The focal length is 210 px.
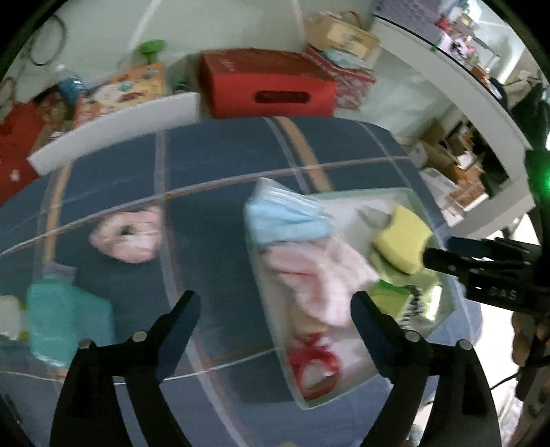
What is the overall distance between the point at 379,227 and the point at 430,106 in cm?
139.3

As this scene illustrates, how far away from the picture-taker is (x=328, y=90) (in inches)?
17.72

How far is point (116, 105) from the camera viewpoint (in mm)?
284

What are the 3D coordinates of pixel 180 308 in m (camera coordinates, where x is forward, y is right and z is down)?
(0.091, -0.045, 0.034)

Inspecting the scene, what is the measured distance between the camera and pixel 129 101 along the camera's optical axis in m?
0.292

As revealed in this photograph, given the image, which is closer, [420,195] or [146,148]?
[146,148]

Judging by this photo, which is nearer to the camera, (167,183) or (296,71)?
(167,183)

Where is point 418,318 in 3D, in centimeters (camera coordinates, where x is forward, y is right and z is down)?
(23.5, 20.8, 11.8)

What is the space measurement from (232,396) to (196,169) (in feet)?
0.949

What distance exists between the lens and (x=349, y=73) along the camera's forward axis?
18.05 inches

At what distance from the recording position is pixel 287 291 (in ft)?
0.748

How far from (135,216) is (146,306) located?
97 millimetres

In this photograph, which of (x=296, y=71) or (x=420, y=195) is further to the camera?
(x=296, y=71)

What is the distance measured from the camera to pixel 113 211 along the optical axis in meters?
0.223

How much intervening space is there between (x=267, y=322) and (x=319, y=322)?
0.055 m

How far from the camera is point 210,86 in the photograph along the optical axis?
370mm

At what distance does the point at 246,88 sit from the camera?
1.238ft

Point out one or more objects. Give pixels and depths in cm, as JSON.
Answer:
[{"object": "pink scrunchie", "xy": [129, 237], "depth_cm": 18.7}]
